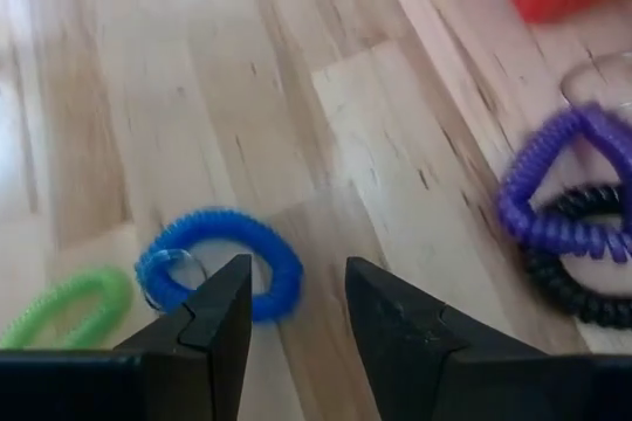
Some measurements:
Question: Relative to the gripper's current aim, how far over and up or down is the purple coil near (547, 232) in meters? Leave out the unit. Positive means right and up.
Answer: [0.07, 0.01]

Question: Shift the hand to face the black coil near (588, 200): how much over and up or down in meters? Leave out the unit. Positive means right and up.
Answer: [0.09, 0.02]

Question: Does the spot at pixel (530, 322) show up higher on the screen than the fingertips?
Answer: no

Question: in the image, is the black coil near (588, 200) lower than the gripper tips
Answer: no

